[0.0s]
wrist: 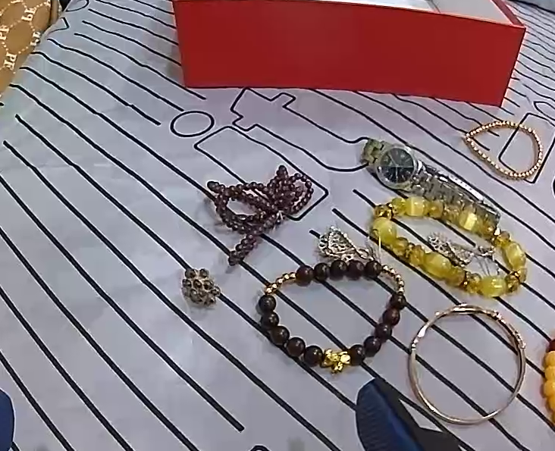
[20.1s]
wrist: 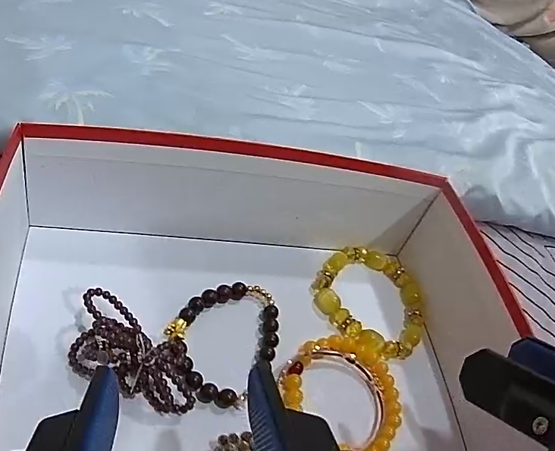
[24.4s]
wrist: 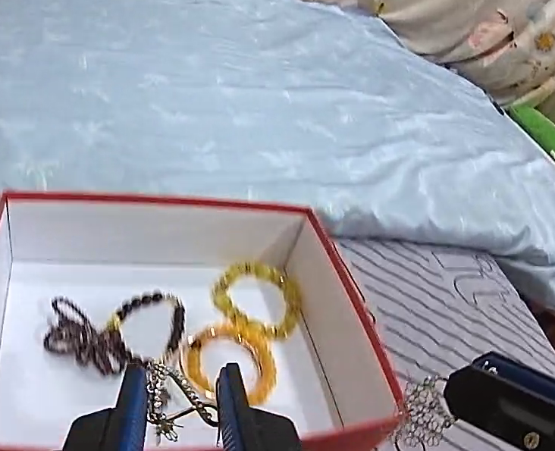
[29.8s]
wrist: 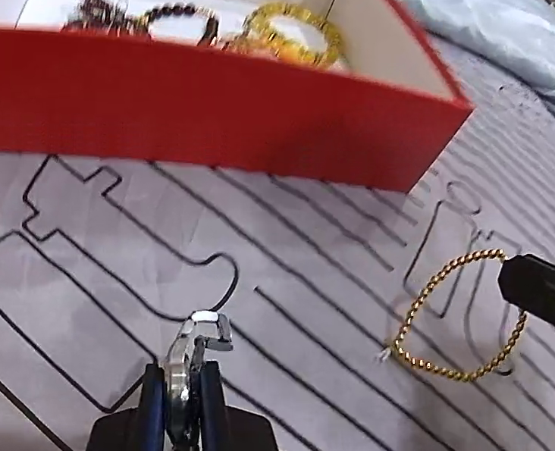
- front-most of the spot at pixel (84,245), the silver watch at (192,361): the silver watch at (192,361)
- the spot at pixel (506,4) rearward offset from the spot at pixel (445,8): 6 in
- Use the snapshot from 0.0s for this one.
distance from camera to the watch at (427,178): 10 in
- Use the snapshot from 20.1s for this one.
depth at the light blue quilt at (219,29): 15 in
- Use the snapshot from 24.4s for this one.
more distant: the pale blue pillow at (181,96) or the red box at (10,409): the pale blue pillow
